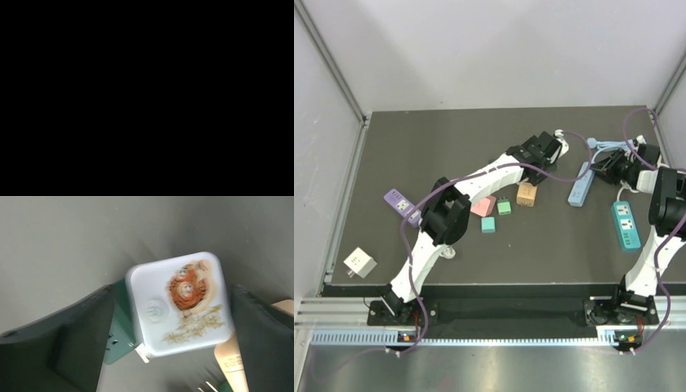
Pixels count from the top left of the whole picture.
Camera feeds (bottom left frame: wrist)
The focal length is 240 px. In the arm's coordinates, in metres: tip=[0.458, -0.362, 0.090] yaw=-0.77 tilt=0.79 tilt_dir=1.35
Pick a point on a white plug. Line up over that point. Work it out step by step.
White plug: at (178, 304)
Going straight down, the gripper lands at: (171, 290)
Gap right in the picture ≈ 0.009 m
Gap up in the picture ≈ -0.004 m
Picture right, in the arm's axes = (cos(yaw), sin(yaw)) = (cos(-0.77), sin(-0.77)) = (0.718, -0.696)
Picture up, in the arm's axes = (-sin(yaw), cos(yaw)) = (0.696, 0.718)
Move = gap right * picture right + gap up * picture up = 0.009 * (0.718, -0.696) + (-0.004) * (0.696, 0.718) = (0.004, -0.009) m
Goal = tip + move = (0.458, -0.362) + (0.004, -0.009) = (0.462, -0.371) m
Length of the move = sqrt(0.004^2 + (-0.009)^2) = 0.010 m
Lined up already (within 0.02 m)? 0.010 < 0.02, so yes
